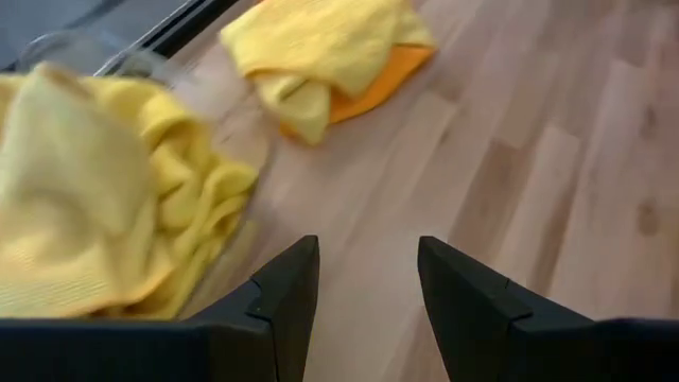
[INFO] line length the point at (523, 37) to the point at (73, 189) (inches): 18
[INFO] the point at (309, 72) distance from the point at (41, 21) (inches): 12
[INFO] the point at (354, 280) camera range (inches): 10
